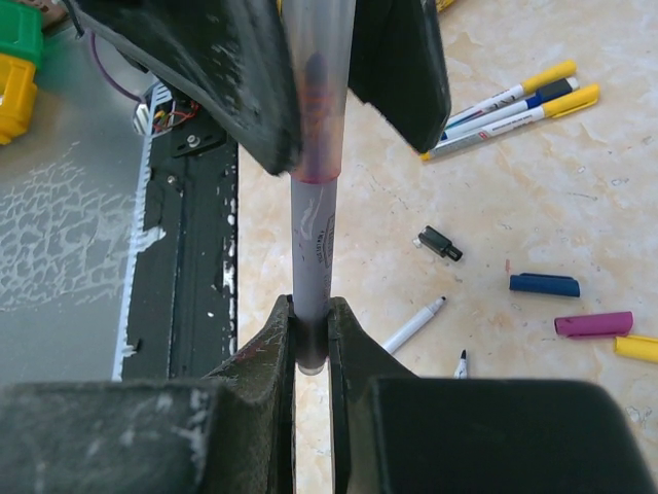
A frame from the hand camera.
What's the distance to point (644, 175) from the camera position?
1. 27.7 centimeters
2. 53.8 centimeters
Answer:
1
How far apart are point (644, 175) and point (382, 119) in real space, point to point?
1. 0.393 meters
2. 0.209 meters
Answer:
2
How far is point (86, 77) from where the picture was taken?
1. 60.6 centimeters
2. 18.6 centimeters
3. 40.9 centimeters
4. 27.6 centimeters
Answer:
1
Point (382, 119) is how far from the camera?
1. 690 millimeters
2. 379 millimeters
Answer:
2
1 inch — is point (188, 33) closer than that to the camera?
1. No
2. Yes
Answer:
1
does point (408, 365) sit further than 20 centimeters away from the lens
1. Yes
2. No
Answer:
1
